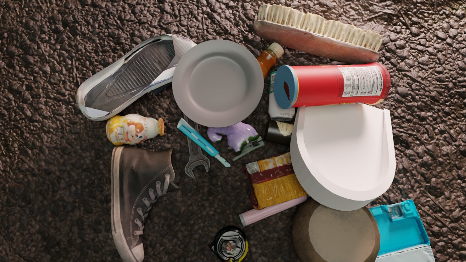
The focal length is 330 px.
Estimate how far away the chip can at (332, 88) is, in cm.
65.2
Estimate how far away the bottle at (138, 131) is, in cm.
67.5
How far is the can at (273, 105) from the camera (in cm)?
69.4
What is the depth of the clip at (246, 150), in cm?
69.6
